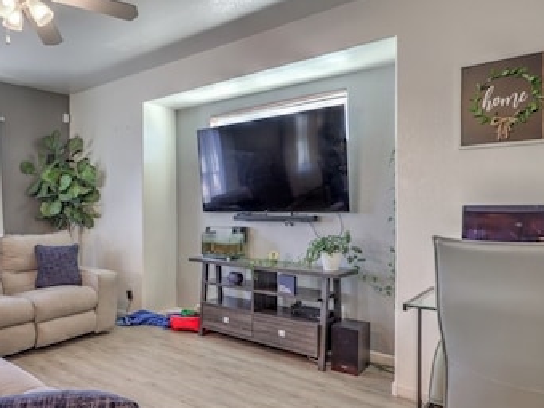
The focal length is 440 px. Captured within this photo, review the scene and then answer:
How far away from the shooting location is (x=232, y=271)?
4.09 metres

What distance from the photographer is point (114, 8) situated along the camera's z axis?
2.24 meters

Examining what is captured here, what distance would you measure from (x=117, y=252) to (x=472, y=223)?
3332mm

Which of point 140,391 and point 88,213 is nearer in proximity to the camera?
point 140,391

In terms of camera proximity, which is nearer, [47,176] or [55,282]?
[55,282]

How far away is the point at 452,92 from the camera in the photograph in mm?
2863

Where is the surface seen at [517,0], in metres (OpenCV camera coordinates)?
(1.24, -1.07, 2.71)

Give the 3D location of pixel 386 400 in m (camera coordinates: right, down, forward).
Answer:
(0.66, 1.21, 2.83)

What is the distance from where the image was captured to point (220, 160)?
13.4ft

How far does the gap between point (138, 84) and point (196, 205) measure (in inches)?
54.8

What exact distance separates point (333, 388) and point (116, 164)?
309 cm

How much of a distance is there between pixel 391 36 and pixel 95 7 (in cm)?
183

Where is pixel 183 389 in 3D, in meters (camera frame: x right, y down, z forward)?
(-0.59, 1.21, 2.73)

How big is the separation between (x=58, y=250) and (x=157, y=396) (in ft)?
6.14

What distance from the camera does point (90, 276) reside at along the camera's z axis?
148 inches

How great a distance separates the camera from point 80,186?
4539 millimetres

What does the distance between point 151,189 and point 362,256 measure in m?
2.15

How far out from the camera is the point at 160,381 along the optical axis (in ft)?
9.24

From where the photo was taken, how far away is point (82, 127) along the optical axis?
4868 millimetres

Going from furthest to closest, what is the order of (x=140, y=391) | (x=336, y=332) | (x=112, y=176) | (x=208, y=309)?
1. (x=112, y=176)
2. (x=208, y=309)
3. (x=336, y=332)
4. (x=140, y=391)

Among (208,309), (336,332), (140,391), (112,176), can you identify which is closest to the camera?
(140,391)

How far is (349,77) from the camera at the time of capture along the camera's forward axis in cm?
369

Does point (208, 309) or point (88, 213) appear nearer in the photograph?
point (208, 309)
